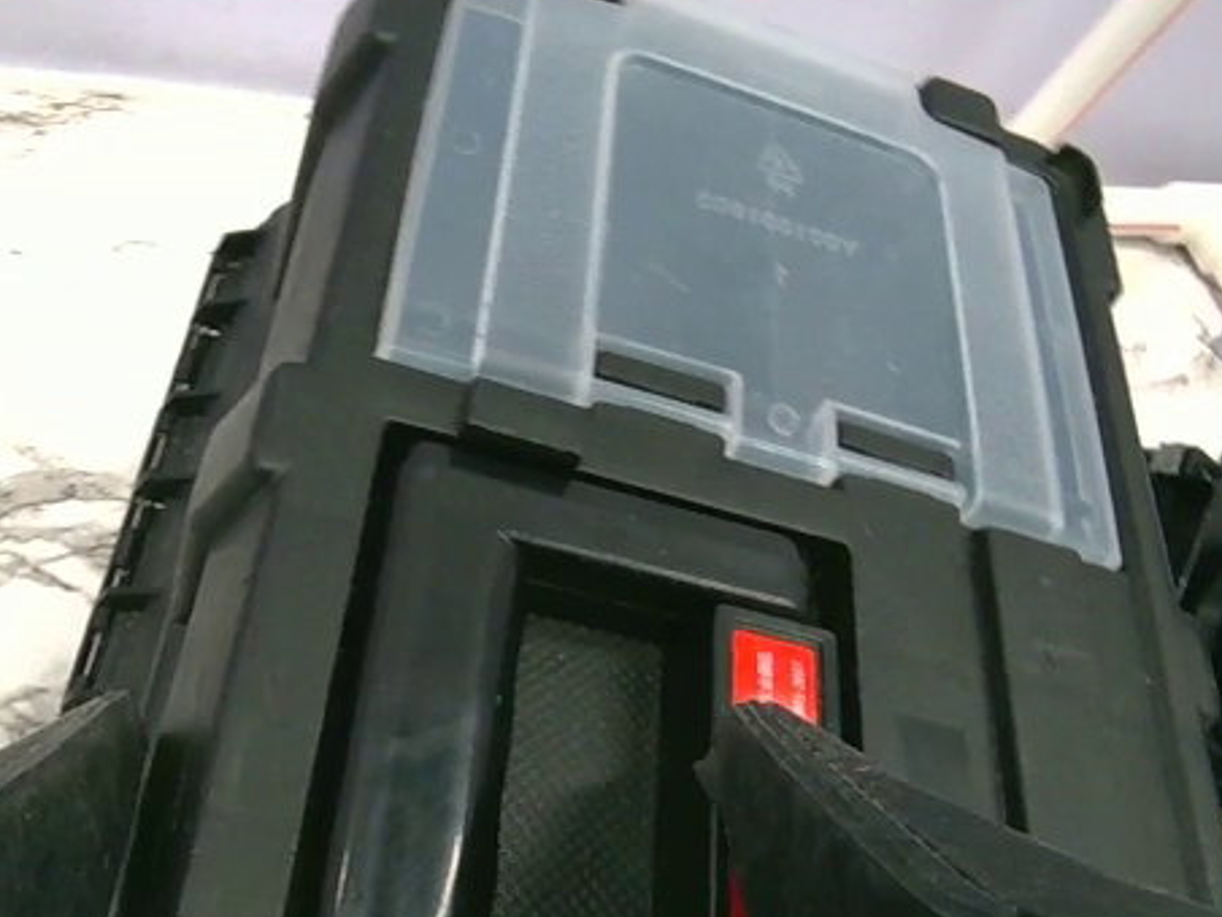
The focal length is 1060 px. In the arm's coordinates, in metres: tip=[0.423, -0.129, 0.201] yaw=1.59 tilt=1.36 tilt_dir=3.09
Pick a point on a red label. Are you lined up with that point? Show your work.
Red label: at (774, 669)
Going straight down, the gripper lands at: (437, 733)
Error right in the image ≈ 0.054 m
Error up in the image ≈ 0.015 m
Image right, in the arm's axes = (cos(yaw), sin(yaw)) = (cos(1.59), sin(1.59)) = (-0.019, 1.000)
Image up, in the arm's axes = (-sin(yaw), cos(yaw)) = (-1.000, -0.019)
Move = error right · image right + error up · image up = 0.054 · (-0.019, 1.000) + 0.015 · (-1.000, -0.019) = (-0.016, 0.054) m
New position = tip + move = (0.423, -0.129) + (-0.016, 0.054) = (0.407, -0.075) m
Distance to move = √((-0.016)² + 0.054²) = 0.056 m
Lined up (within 0.02 m)? 0.056 ≥ 0.02, so no
